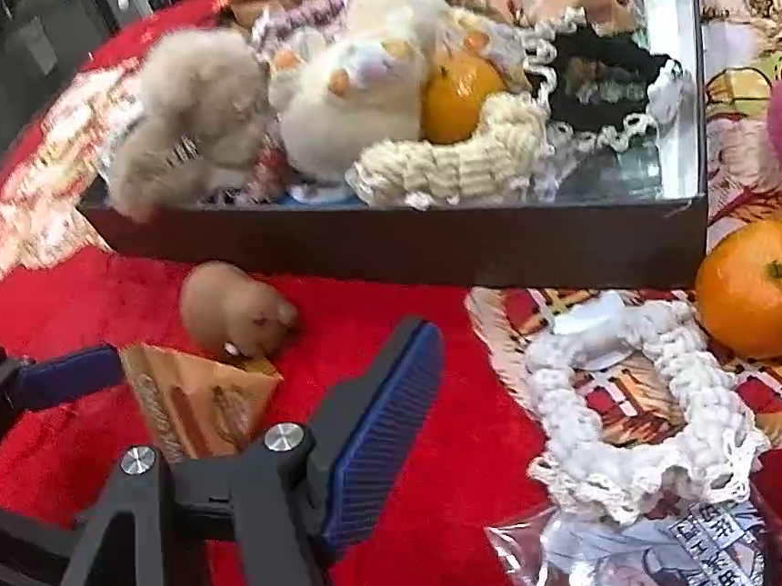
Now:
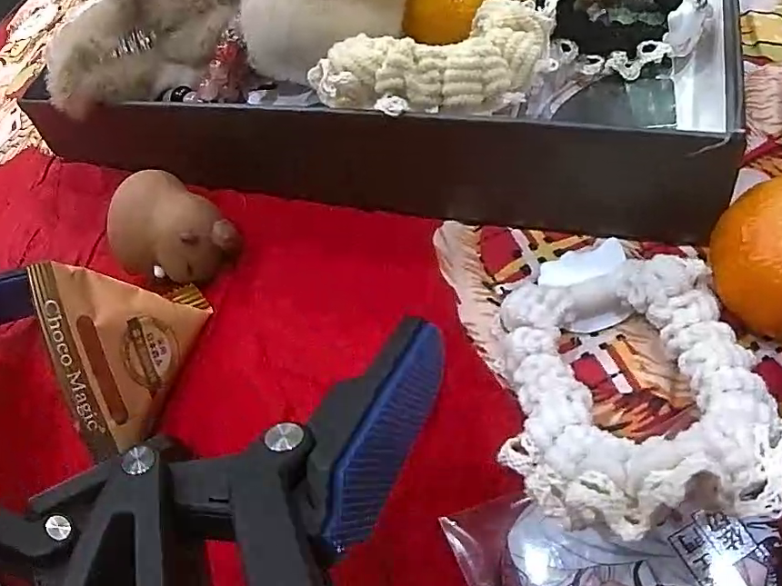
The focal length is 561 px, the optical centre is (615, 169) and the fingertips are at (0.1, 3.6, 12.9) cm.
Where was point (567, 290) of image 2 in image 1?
[577, 336]
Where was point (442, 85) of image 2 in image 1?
[458, 180]
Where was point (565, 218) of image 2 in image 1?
[572, 277]
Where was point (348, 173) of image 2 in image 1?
[388, 256]
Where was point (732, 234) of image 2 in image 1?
[711, 276]
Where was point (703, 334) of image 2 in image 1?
[687, 362]
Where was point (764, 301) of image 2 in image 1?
[741, 328]
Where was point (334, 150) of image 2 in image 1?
[373, 238]
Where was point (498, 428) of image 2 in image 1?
[529, 451]
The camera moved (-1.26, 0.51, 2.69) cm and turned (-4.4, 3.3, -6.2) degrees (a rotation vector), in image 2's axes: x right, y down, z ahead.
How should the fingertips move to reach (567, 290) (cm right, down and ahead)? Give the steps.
In image 1: (577, 336)
Lens distortion: small
Without the rotation = (577, 336) rotated by (4.4, -3.3, 6.2) degrees = (530, 284)
Shift in x = 530 - 567 = -37 px
Pixels from centre = 530 - 615 = -85 px
Depth = (focal length * move right - pixels from centre * move ahead) / shift = (561 * (-1.26) - (-85) * 2.69) / (-37) = (-706.86 - (-228.65)) / (-37) = -478.21 / (-37) = 12.9 cm
Right of the camera = (x - centre x) * depth / focal length = (567 - 615) * 12.9 / 561 = -1.1 cm
Down from the camera = (y - centre y) * depth / focal length = (290 - 169) * 12.9 / 561 = 2.8 cm
Offset = (right, down, depth) - fingertips = (-1.1, 2.8, 12.9) - (0.1, 3.6, 12.9) = (-1.2, -0.8, 0.0) cm
Between the fingers? yes
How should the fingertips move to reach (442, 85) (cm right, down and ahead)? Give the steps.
In image 1: (458, 180)
Lens distortion: small
Without the rotation = (458, 180) rotated by (4.4, -3.3, 6.2) degrees = (424, 118)
Shift in y = 118 - 85 = 33 px
Pixels from centre = 118 - 169 = -51 px
Depth = (focal length * move down - pixels from centre * move ahead) / shift = (561 * 0.51 - (-51) * 2.69) / 33 = (286.11 - (-137.19)) / 33 = 423.3 / 33 = 12.8 cm
Right of the camera: about -4.1 cm
Down from the camera: about -2.0 cm
Offset = (right, down, depth) - fingertips = (-4.1, -2.0, 12.8) - (0.1, 3.6, 12.9) = (-4.2, -5.6, -0.1) cm
Between the fingers? no
